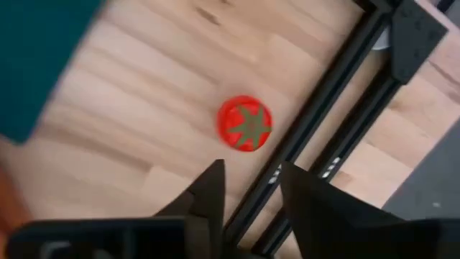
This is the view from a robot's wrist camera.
- How far in front of the tool tip does the red toy tomato sit along the gripper's axis, ignoring sideways offset? Reply in plain English.
- The approach depth from the fingertips to the red toy tomato is about 4.2 inches.
- Say whether the teal cloth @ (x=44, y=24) is left of the gripper. Yes or no?
- Yes
- Along the approach direction, how far must the gripper still advance to reach the teal cloth? Reply in plain English.
- Depth-wise, along the approach, the teal cloth lies in front of the fingers by 5.0 inches.
